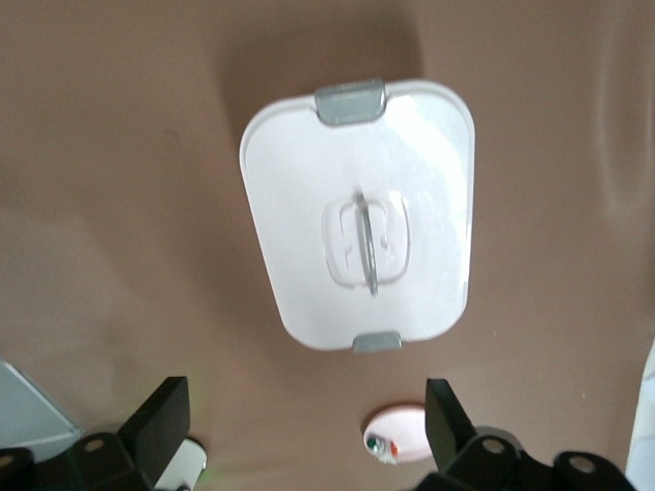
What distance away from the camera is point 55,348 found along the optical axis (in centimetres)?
75.3

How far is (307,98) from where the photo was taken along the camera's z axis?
0.379m

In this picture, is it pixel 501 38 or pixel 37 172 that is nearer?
pixel 501 38

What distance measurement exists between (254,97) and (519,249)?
0.465 metres

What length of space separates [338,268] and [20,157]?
0.473 metres

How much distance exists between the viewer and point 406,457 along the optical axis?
3.000ft

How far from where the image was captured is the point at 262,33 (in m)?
0.482

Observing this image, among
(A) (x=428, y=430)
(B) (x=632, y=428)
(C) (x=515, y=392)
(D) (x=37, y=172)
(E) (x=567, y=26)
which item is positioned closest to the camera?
(A) (x=428, y=430)

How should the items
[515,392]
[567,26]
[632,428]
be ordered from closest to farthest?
[567,26] → [515,392] → [632,428]

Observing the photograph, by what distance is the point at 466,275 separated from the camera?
1.581 ft

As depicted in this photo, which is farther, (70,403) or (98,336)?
(70,403)

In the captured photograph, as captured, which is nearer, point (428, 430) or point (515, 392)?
point (428, 430)

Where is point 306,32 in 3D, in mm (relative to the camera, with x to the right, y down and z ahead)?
(-25, -255, 482)

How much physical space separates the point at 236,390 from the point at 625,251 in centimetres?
75.1

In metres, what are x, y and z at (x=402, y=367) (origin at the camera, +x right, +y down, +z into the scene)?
(0.147, 0.241, 0.785)

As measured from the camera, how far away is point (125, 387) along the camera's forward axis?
2.663 ft

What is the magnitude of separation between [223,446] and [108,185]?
2.130ft

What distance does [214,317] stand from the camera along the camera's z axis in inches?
28.13

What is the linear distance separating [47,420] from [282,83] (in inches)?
34.70

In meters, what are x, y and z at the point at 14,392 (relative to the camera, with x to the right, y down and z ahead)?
(-0.640, 0.301, 0.820)

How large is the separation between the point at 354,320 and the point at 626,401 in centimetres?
72.8

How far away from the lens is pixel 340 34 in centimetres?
48.2

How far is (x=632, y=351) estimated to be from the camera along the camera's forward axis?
0.766 m
